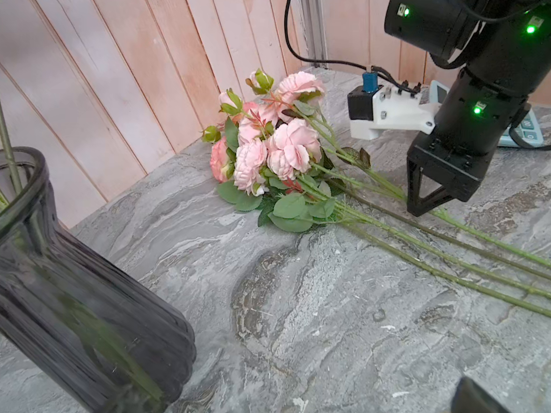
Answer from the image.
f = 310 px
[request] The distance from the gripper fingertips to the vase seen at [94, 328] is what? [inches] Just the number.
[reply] 6.1
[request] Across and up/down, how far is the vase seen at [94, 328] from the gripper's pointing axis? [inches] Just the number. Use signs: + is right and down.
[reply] [-4.8, 2.2]
